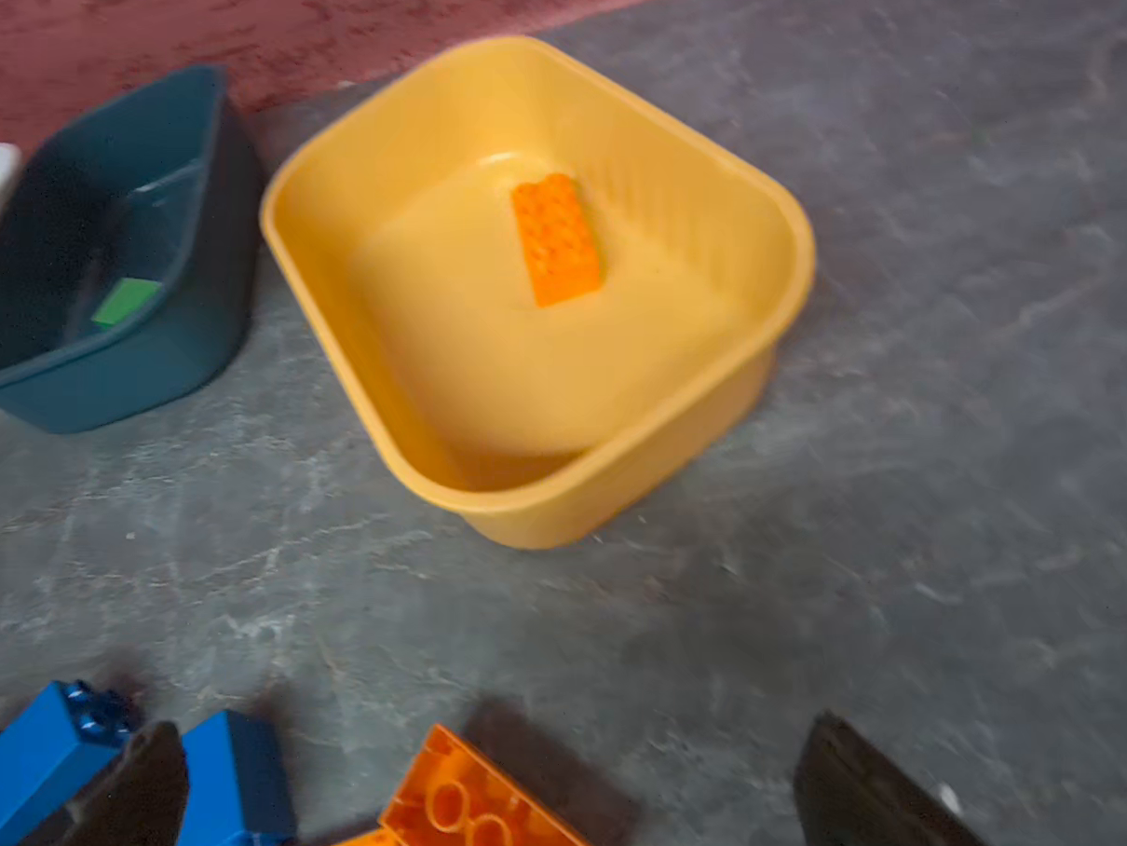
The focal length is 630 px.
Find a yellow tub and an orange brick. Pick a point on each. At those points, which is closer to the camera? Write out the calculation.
Yellow tub: pixel (528, 412), depth ≈ 27.8 cm
Orange brick: pixel (547, 211), depth ≈ 31.2 cm
Depths: 27.8 < 31.2
Closer to the camera: yellow tub
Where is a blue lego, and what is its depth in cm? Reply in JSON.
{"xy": [237, 827], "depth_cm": 19.7}
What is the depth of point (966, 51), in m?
0.312
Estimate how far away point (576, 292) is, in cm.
29.9
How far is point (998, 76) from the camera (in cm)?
29.7
